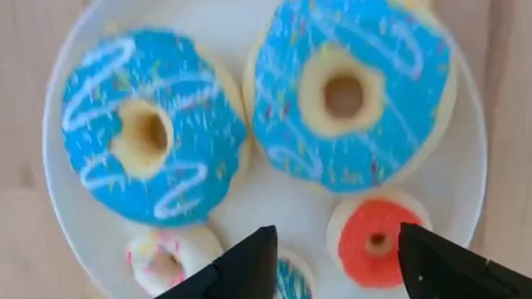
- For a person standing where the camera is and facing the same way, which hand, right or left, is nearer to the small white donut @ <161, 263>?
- Left.
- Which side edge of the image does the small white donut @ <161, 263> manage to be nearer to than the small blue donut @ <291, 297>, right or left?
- Left.
